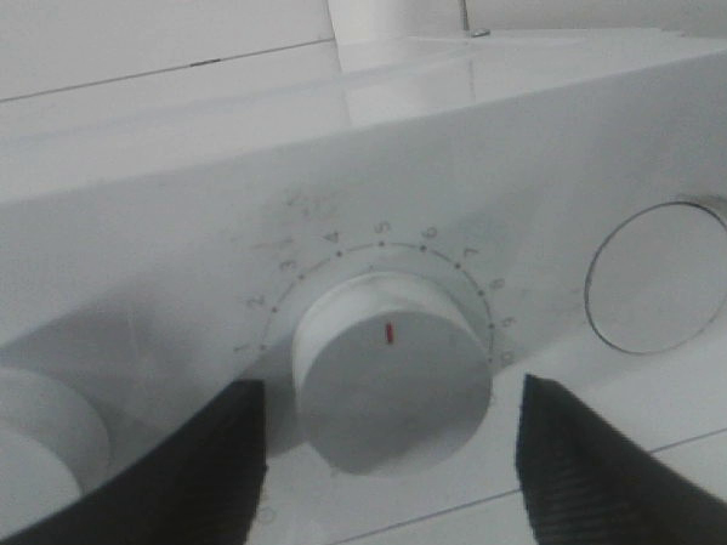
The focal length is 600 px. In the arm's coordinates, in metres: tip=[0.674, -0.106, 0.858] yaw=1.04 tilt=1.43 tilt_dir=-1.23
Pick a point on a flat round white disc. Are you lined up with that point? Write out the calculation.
Flat round white disc: pixel (662, 279)
Going straight down, the gripper lands at: (427, 416)
Offset right in the image: about -0.017 m, ignoring height (the point only appears right of the landing spot because of the viewpoint)
Offset up in the image: about -0.002 m
Image right, in the arm's axes = (cos(yaw), sin(yaw)) = (cos(1.04), sin(1.04)) = (0.506, 0.862)
Image up, in the arm's axes = (-sin(yaw), cos(yaw)) = (-0.862, 0.506)
Move = offset right * image right + offset up * image up = -0.017 * (0.506, 0.862) + (-0.002) * (-0.862, 0.506) = (-0.007, -0.016) m
Target = tip + move = (0.674, -0.106) + (-0.007, -0.016) = (0.667, -0.122) m
Length of the move = sqrt((-0.007)^2 + (-0.016)^2) = 0.017 m
Lined up (within 0.02 m)? 0.017 < 0.02, so yes
